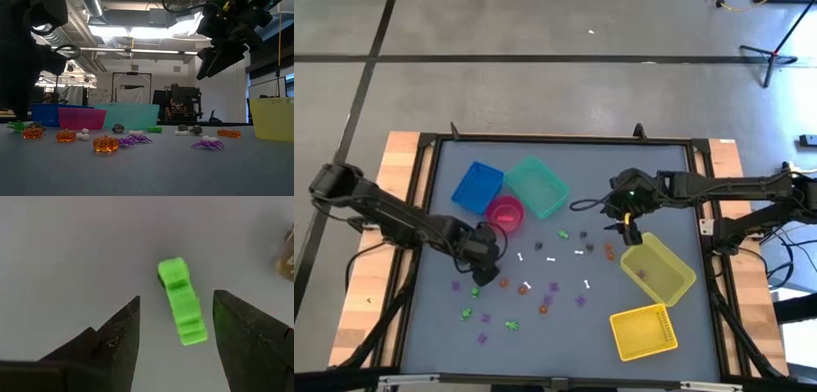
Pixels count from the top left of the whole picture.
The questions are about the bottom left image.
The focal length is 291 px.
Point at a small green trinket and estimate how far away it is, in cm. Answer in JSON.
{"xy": [181, 302], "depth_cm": 11.4}
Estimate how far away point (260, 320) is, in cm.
7.9
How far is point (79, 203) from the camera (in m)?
0.121
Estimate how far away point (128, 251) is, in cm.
12.5
